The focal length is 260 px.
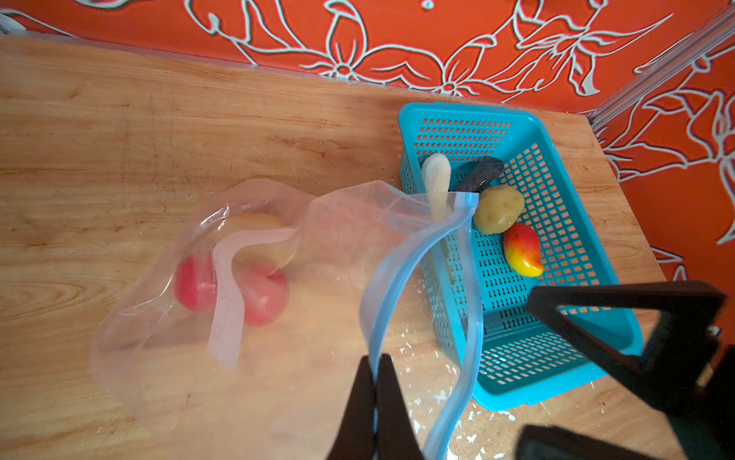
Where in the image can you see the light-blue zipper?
(397,263)

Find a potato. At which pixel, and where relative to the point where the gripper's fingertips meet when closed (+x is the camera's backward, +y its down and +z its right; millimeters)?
[498, 209], offset (-311, -68, 198)

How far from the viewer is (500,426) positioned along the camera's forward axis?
0.339m

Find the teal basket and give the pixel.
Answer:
(449, 109)

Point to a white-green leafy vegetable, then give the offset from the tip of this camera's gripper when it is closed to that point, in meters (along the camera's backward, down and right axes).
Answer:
(435, 179), offset (-0.303, -0.111, 0.097)

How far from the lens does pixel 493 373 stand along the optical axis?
11.51 inches

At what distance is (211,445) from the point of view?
0.854 feet

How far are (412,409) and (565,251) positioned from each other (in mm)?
308

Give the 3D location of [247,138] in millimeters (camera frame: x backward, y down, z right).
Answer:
(-392, -118, -191)

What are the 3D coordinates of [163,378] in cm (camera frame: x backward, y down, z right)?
(-26.9, 15.3, -21.9)

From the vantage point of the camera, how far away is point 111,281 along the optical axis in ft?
0.940

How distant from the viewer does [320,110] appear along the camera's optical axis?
44.8 centimetres

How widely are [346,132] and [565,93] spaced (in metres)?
0.565

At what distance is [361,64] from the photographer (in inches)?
19.46

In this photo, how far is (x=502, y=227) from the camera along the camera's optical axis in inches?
16.25

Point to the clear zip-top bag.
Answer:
(278,318)

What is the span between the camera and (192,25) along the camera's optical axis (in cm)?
40.0

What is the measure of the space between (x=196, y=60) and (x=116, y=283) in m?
0.336

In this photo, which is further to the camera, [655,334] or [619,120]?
[619,120]

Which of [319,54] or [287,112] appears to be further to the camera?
[319,54]

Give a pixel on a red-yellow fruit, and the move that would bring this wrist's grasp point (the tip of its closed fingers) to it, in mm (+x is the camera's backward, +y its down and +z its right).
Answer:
(523, 248), offset (-307, -11, 234)

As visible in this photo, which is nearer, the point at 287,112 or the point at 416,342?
the point at 416,342

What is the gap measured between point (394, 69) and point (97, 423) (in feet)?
2.015
